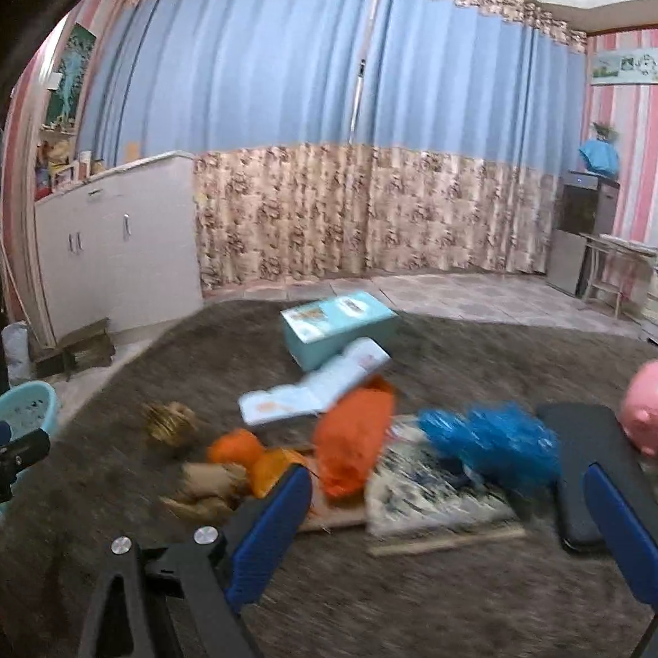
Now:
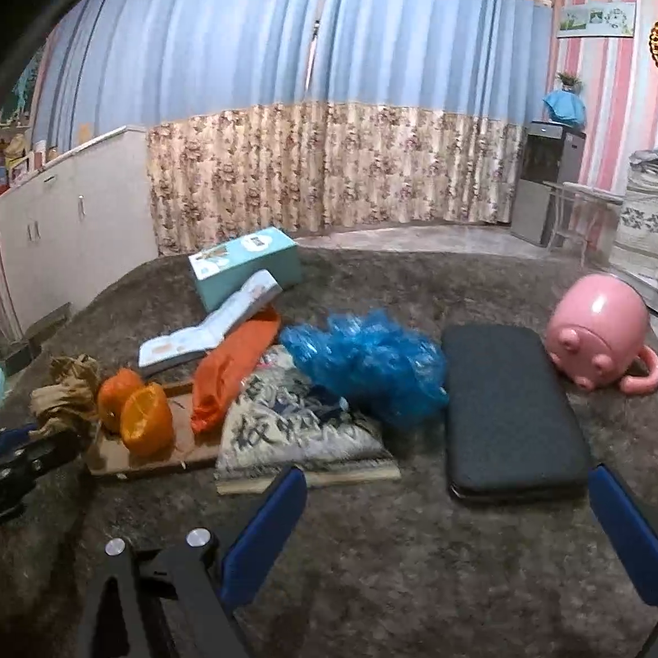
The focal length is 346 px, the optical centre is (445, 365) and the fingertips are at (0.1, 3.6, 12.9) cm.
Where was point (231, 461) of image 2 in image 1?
[386, 527]
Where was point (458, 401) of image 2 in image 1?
[562, 472]
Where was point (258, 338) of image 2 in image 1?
[381, 411]
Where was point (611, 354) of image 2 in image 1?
out of view
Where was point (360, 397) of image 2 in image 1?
[492, 471]
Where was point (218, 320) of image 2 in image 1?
[323, 384]
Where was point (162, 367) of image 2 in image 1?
[273, 426]
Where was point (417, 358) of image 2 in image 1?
[545, 443]
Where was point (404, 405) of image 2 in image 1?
[530, 478]
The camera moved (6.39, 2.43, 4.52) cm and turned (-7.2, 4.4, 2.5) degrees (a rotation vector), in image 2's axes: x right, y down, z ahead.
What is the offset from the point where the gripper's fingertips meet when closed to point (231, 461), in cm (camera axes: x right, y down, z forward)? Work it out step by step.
Match in image 1: (386, 527)
Lens distortion: too large to triangulate
Estimated depth ≈ 14.9 cm
Right of the camera ≈ -11.0 cm
Down from the camera ≈ 5.0 cm
Offset = (right, down, depth) - fingertips = (-11.0, 5.0, 14.9) - (0.1, 3.6, 12.9) = (-11.1, 1.4, 2.0) cm
Between the fingers? no
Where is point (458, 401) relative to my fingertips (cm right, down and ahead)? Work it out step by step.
Match in image 1: (562, 472)
Lens distortion: too large to triangulate
Estimated depth ≈ 20.8 cm
Right of the camera = (x - centre x) · depth / focal length = (458 - 445) · 20.8 / 346 = 0.8 cm
Down from the camera = (y - centre y) · depth / focal length = (401 - 365) · 20.8 / 346 = 2.2 cm
Offset = (right, down, depth) - fingertips = (0.8, 2.2, 20.8) - (0.1, 3.6, 12.9) = (0.7, -1.4, 7.9) cm
Between the fingers? no
